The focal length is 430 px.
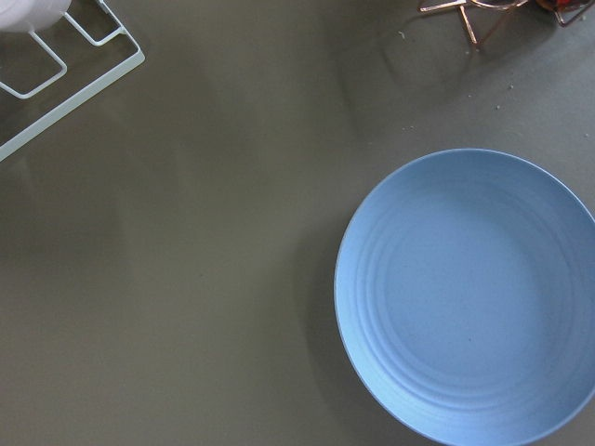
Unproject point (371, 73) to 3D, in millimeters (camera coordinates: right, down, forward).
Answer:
(64, -132, 377)

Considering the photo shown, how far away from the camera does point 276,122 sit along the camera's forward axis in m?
0.36

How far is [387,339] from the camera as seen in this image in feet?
1.12

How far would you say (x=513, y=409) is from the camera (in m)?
0.33

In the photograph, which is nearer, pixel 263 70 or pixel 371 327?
pixel 371 327

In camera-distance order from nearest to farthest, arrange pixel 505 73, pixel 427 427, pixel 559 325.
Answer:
pixel 427 427 < pixel 559 325 < pixel 505 73

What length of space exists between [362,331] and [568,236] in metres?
0.19

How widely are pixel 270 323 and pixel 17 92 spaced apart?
0.28 m

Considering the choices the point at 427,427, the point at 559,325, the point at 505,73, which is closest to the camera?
the point at 427,427

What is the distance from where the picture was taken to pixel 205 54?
369 mm

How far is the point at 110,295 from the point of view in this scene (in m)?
0.34

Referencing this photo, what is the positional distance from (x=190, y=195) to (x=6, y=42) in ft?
0.66

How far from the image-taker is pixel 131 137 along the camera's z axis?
0.35m

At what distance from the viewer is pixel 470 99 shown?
381mm

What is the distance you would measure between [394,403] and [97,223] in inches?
10.61

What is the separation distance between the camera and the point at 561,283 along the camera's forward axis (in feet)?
1.16

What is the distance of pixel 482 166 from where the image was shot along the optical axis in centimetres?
35.2

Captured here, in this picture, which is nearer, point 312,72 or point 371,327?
point 371,327

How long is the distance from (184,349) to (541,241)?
0.30m

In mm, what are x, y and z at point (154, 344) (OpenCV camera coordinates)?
(-111, 93, 335)

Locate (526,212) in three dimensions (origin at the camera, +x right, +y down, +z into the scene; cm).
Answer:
(19.1, -1.0, 35.9)

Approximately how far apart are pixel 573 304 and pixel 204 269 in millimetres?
300
